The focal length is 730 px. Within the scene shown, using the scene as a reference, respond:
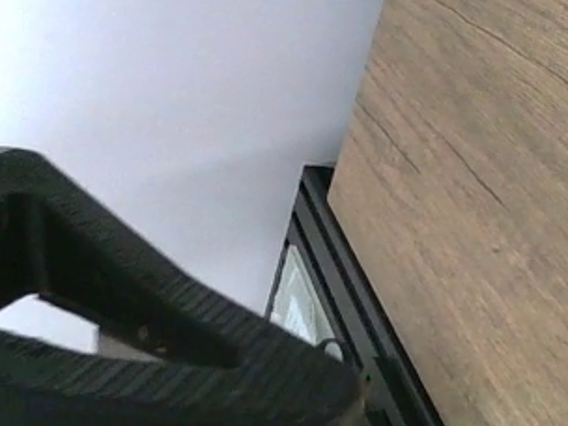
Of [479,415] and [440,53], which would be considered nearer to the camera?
[479,415]

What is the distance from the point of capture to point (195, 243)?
2.076 ft

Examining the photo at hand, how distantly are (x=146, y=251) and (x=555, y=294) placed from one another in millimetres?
232

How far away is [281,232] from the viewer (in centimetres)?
64.9

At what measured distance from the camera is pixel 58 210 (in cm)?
11.5

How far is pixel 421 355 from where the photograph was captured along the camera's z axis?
40.4 cm

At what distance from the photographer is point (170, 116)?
557 millimetres

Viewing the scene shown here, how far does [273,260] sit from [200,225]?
0.082 metres

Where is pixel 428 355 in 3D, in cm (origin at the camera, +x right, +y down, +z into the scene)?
(8.0, 7.9, 39.7)

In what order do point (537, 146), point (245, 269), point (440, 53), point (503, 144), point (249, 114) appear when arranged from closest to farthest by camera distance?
point (537, 146) → point (503, 144) → point (440, 53) → point (249, 114) → point (245, 269)

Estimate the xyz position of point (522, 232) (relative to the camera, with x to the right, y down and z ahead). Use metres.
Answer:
(0.107, 0.009, 0.325)

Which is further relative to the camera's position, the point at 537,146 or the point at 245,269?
the point at 245,269

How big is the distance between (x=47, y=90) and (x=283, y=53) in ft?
0.558

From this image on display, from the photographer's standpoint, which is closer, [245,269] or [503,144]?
[503,144]

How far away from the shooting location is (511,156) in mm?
336

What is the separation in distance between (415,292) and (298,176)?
8.86 inches

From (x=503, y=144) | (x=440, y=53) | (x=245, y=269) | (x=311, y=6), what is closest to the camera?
(x=503, y=144)

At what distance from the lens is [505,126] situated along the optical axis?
13.49 inches

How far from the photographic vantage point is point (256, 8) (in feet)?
1.720

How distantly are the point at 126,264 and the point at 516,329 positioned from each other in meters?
0.254

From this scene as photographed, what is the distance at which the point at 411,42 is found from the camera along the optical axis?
1.434ft

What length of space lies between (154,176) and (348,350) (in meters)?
0.210

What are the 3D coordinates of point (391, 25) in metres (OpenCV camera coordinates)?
(0.067, -0.116, 0.463)
